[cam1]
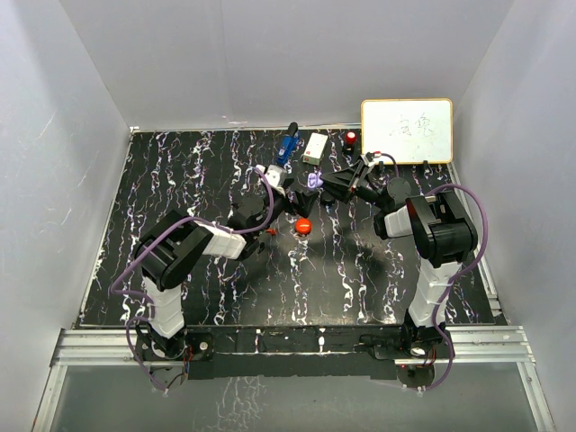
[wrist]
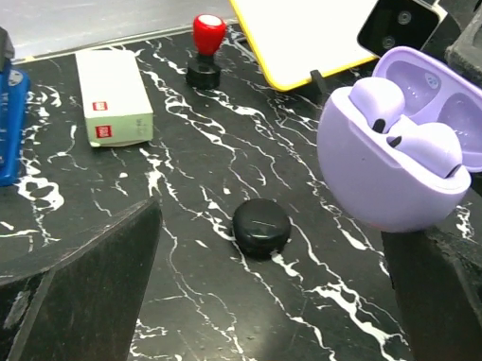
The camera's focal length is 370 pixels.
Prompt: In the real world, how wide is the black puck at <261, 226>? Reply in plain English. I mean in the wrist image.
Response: It's about 47 millimetres across.

